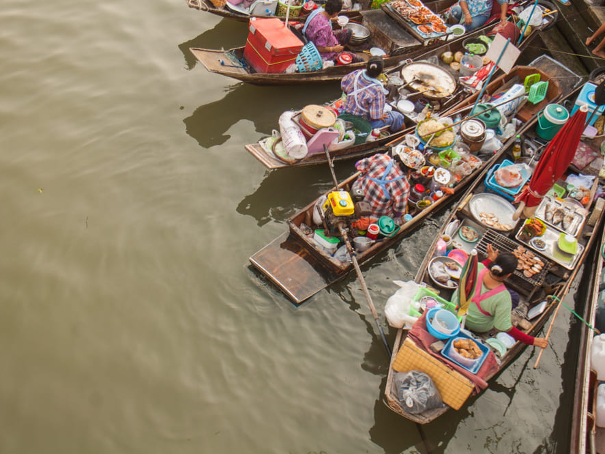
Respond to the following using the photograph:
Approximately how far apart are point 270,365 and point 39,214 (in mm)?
4426

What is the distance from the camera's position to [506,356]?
622 centimetres

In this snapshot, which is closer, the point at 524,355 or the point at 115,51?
the point at 524,355

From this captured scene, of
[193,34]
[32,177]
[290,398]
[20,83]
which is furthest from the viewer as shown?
[193,34]

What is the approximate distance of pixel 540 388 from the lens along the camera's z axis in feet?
22.0

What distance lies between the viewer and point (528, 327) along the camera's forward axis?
21.2 feet

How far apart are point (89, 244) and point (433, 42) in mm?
8617

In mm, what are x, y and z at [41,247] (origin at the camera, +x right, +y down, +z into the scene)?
(-3952, 311, 6993)

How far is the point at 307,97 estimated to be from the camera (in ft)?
33.4

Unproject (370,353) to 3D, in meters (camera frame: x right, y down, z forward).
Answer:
(0.98, 1.82, 6.66)

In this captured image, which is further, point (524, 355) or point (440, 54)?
point (440, 54)

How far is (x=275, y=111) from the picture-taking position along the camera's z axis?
32.1 ft

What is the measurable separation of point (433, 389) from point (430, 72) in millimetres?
7197

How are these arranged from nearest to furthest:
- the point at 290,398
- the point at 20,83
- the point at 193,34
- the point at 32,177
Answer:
the point at 290,398 → the point at 32,177 → the point at 20,83 → the point at 193,34

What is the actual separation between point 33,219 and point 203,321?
327cm

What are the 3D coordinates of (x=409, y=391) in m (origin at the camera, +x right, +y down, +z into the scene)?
(1.25, 1.92, 5.42)

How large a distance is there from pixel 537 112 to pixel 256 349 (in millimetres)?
7254

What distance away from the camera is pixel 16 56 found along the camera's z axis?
31.8 feet

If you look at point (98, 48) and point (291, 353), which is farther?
point (98, 48)

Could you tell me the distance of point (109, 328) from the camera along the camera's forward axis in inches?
250

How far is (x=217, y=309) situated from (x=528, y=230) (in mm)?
4998

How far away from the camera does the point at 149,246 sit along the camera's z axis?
7.24 metres

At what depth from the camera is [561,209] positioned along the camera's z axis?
783cm
